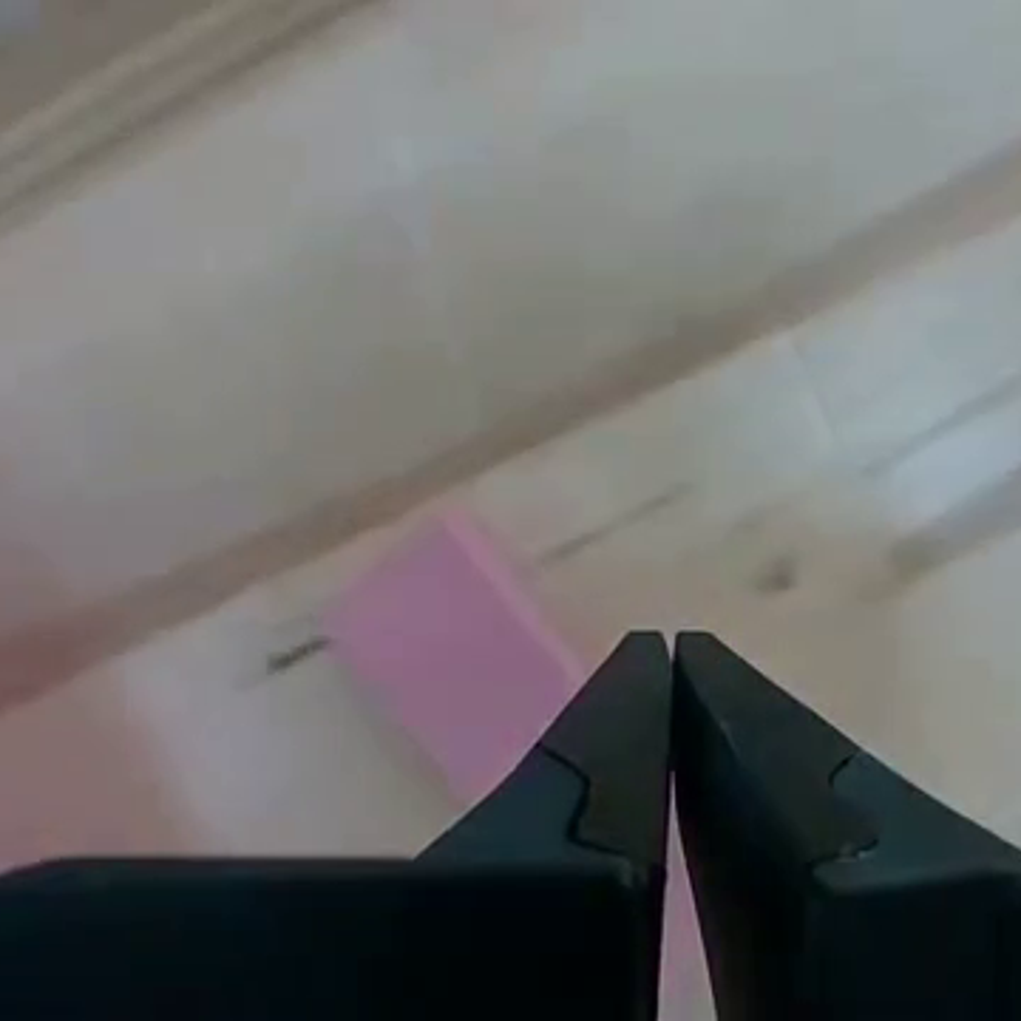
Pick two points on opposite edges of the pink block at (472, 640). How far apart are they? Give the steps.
True span ≈ 2.6 cm
Edges: (394, 710), (523, 596)
Span in pixels = √((523 - 394)² + (710 - 596)²) = 172 px
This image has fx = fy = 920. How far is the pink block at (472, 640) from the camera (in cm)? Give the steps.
Distance = focal length · true span / span in pixels = 920 · 2.6 / 172 = 13.9 cm
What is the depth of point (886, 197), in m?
0.133
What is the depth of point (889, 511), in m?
0.138
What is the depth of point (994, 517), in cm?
13.9
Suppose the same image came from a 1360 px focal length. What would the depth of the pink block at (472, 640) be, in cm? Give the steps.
Distance = focal length · true span / span in pixels = 1360 · 2.6 / 172 = 20.6 cm
